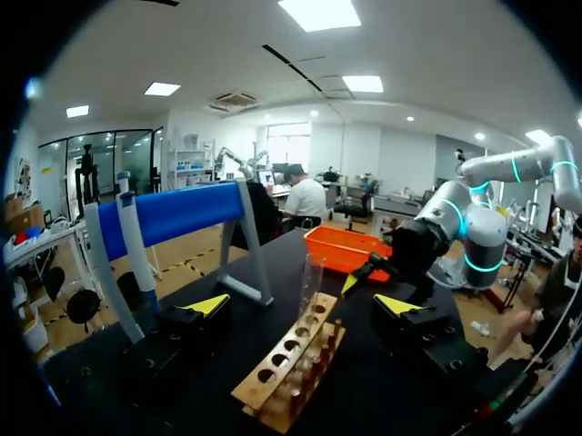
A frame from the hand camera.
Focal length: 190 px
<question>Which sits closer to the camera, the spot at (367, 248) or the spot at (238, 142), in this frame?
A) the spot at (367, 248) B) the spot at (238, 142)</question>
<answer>A)</answer>
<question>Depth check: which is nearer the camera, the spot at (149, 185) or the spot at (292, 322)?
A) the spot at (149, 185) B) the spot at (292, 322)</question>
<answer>B)</answer>
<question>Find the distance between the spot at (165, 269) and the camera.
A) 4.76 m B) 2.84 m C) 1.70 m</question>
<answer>C)</answer>
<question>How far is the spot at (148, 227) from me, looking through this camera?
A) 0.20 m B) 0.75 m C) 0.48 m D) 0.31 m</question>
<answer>A)</answer>
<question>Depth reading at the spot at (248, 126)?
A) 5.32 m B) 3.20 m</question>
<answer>A)</answer>
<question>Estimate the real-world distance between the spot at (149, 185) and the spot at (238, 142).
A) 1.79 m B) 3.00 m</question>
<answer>B)</answer>
